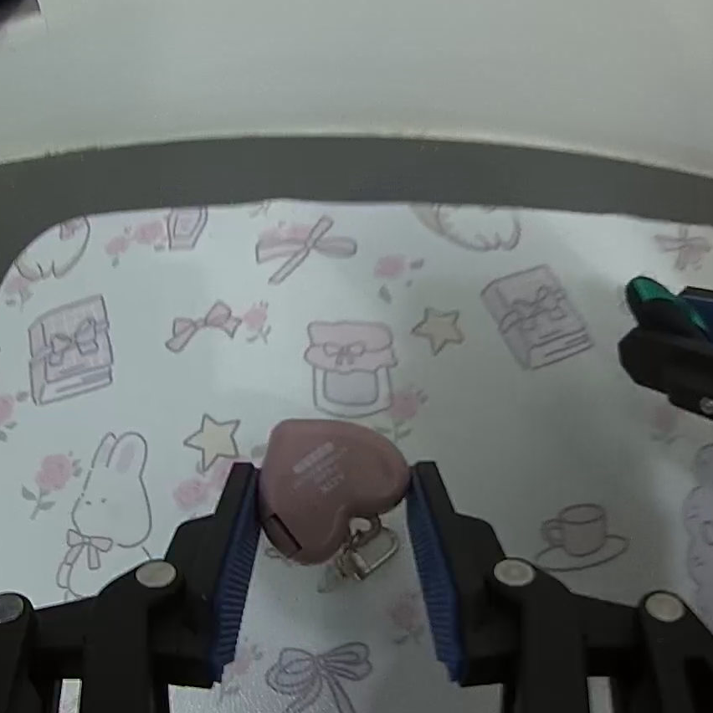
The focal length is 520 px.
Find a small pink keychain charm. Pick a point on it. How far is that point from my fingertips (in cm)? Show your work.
Where the fingertips would meet: at (333, 477), depth ~ 13.1 cm
Small pink keychain charm: at (329, 475), depth ~ 10.7 cm
Forward = object depth - fingertip depth = 10.7 - 13.1 = -2.4 cm
Right of the fingertips ~ -0.1 cm
Down from the fingertips ~ -0.7 cm
Total distance = sqrt(forward**2 + right**2 + down**2) = sqrt((-2.4)**2 + (-0.1)**2 + (-0.7)**2) = 2.5 cm
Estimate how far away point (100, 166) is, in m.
0.24
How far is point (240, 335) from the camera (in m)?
0.19
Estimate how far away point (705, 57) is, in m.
0.18
